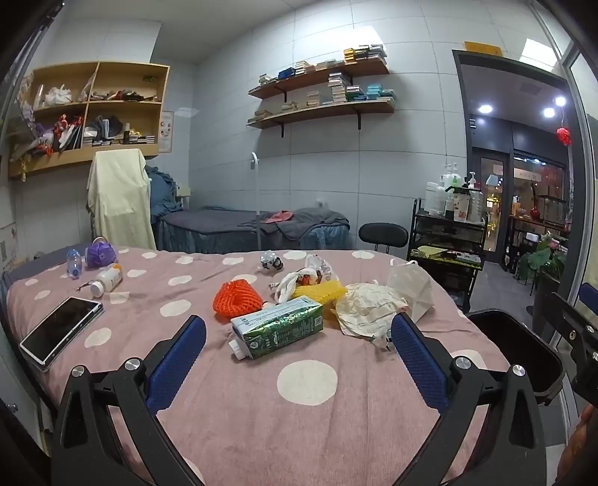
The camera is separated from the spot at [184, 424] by 16cm.
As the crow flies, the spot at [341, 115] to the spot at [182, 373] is 177cm.
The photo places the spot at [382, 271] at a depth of 54cm.
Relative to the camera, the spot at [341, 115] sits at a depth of 146cm.
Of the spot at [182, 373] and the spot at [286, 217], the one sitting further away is the spot at [286, 217].
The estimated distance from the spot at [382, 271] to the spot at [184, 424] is 51cm.
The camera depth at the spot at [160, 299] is 45cm.
